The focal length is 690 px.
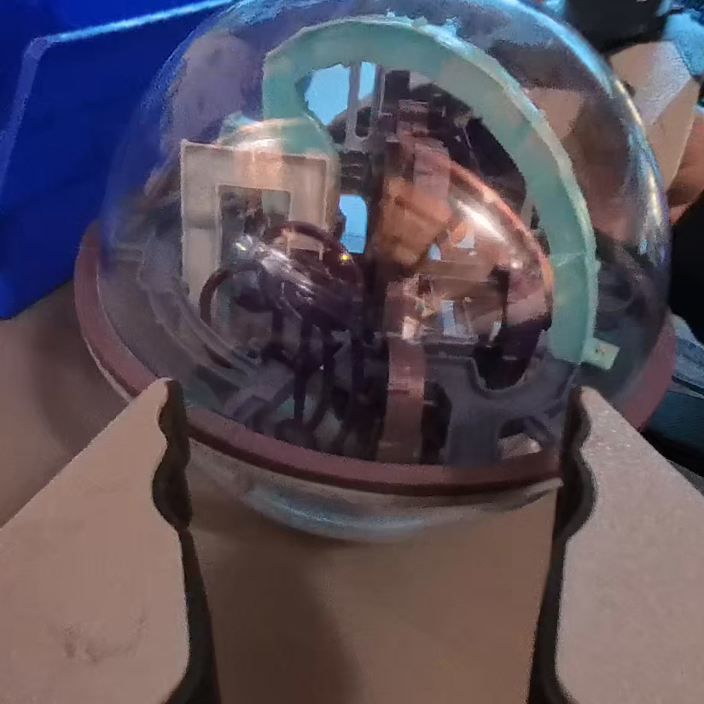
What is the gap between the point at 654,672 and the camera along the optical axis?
0.07m

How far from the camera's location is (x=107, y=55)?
0.746ft

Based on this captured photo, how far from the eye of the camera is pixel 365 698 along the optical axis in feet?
0.61

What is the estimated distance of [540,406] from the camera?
142 mm

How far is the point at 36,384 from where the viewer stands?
0.24 m

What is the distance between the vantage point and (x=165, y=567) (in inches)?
3.30

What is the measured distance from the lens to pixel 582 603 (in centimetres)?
7.6

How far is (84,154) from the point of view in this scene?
249mm

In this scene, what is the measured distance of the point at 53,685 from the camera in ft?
0.22
